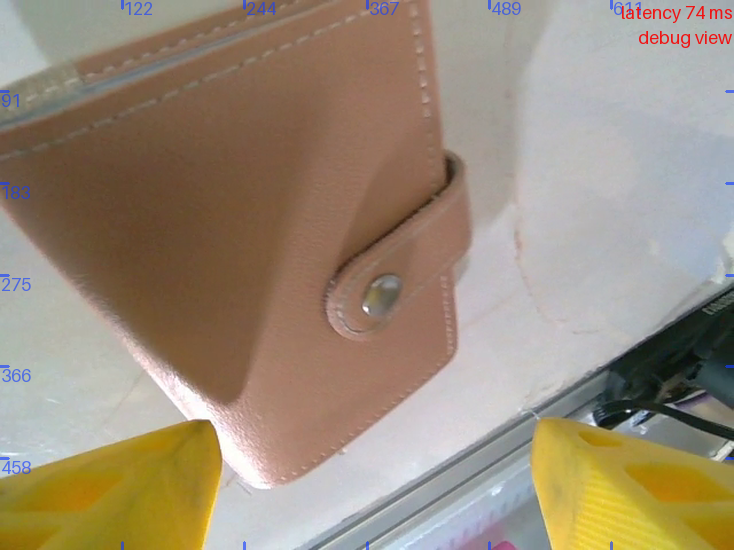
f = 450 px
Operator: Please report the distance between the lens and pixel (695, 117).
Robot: 16.5 cm
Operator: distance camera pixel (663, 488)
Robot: 7.1 cm
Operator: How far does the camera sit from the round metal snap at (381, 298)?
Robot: 9.6 cm
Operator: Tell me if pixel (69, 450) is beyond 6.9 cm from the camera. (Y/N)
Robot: Y
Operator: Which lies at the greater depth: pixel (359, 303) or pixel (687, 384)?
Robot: pixel (687, 384)
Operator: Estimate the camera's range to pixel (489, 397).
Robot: 20.5 cm
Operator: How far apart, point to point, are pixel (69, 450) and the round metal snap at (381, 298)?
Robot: 8.6 cm
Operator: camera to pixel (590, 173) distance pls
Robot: 15.1 cm
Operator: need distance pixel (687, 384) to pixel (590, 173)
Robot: 24.3 cm
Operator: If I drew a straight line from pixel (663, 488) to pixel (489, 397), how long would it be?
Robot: 13.7 cm
